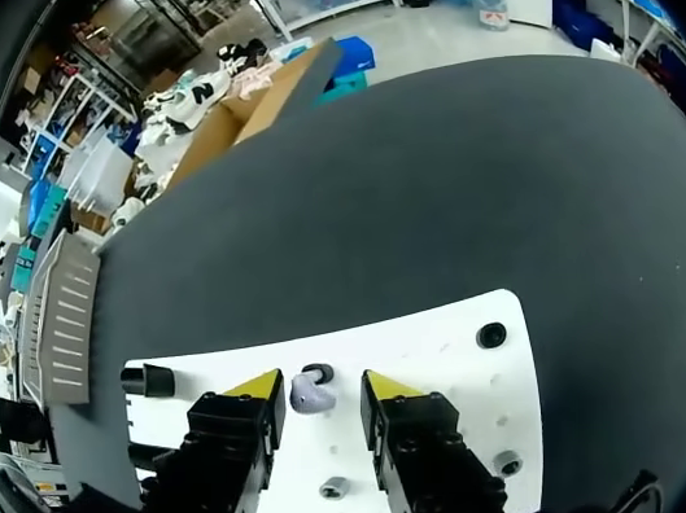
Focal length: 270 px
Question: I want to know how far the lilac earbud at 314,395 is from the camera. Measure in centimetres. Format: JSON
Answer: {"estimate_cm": 9.2}

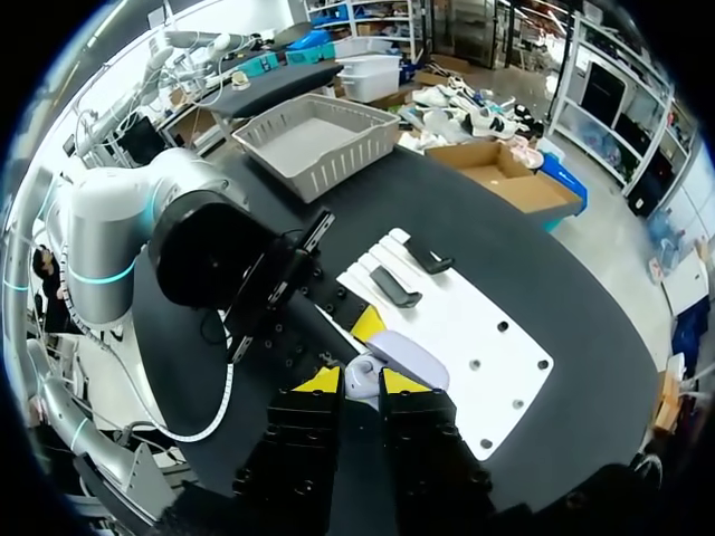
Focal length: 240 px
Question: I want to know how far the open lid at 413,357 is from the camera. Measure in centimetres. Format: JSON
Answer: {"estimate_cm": 10.5}

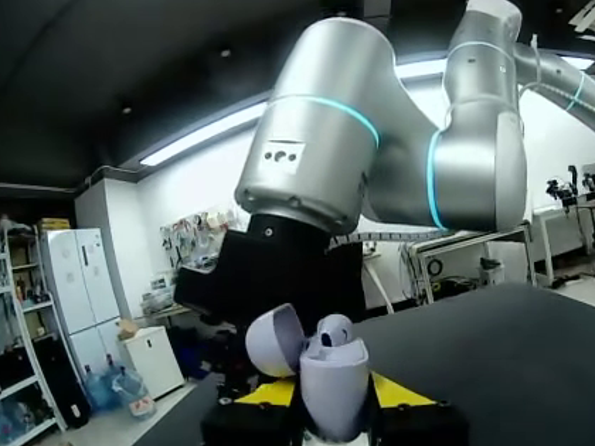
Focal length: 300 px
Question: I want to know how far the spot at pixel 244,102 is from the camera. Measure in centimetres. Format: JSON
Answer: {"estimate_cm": 299.9}

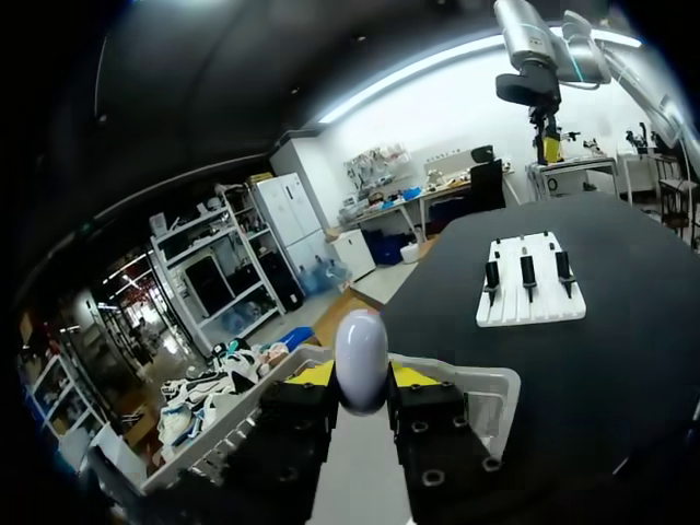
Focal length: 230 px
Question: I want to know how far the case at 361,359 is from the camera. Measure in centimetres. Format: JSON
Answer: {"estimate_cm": 8.7}

